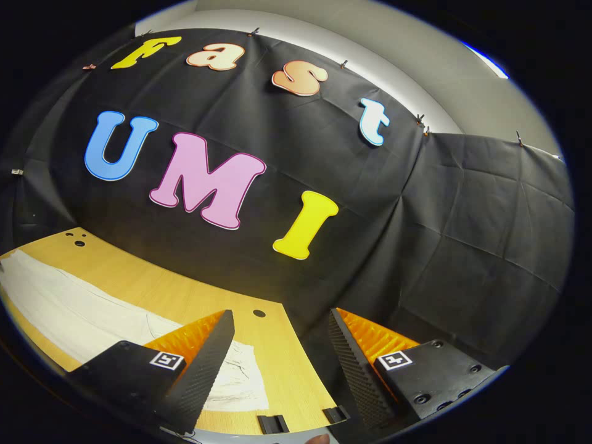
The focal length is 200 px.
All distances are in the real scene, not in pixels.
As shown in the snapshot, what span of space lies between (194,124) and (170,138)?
0.09 metres

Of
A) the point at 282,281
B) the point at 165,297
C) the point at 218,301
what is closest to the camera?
the point at 165,297

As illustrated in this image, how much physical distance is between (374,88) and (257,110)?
1.930ft

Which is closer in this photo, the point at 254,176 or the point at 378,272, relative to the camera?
the point at 254,176

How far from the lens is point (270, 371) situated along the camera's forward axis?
0.36m

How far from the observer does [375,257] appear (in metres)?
0.82

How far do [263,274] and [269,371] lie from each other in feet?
1.46

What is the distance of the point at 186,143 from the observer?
499mm

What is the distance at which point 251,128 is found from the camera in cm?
55.9

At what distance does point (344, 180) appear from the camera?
71.6cm

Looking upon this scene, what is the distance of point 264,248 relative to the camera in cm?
71.1

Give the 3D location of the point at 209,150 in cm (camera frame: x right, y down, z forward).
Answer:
(-26.6, -25.6, 53.7)

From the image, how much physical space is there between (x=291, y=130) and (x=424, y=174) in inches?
26.84

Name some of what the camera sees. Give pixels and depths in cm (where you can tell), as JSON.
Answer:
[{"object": "trousers", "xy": [88, 308]}, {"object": "table", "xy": [214, 295], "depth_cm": 67.5}]

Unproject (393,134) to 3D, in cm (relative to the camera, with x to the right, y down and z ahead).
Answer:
(45.8, -45.5, 74.8)

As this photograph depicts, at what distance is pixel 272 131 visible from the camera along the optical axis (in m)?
0.59

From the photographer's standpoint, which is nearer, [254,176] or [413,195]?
[254,176]

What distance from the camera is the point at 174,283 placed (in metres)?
0.61
